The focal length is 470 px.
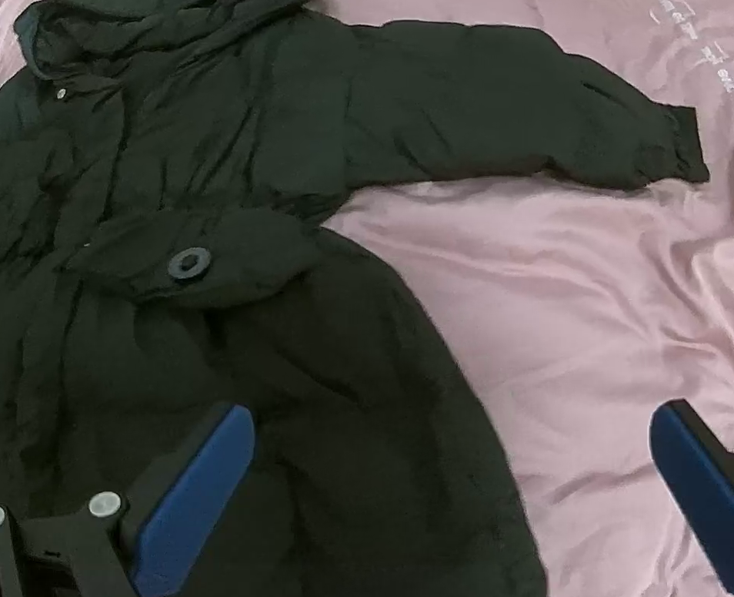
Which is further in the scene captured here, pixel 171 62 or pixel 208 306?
pixel 171 62

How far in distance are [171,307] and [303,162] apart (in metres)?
0.157

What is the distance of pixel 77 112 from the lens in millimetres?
440

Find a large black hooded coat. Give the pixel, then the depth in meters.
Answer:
(214, 223), 0.331 meters

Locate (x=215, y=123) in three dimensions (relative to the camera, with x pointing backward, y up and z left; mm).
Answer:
(-422, 163, 152)

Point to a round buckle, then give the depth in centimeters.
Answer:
[188, 263], 30.7 centimeters

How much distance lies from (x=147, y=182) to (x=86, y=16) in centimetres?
33.7

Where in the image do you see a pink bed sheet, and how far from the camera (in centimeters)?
(729, 284), 32.0 centimeters

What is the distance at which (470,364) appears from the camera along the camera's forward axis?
329 mm

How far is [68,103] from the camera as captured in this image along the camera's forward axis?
17.64 inches

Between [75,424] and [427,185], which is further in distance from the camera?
[427,185]

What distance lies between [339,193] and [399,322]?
0.417 feet

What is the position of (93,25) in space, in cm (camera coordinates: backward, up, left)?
(-48.2, 34.3, 38.7)

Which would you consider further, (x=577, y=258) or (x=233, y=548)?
(x=577, y=258)

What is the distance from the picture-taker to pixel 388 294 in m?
0.318

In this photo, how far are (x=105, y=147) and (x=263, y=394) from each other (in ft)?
1.015

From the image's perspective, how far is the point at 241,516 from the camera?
0.825 ft

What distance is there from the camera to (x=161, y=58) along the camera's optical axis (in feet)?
1.571

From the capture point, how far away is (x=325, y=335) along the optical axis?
31.1cm

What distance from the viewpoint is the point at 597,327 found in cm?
33.6
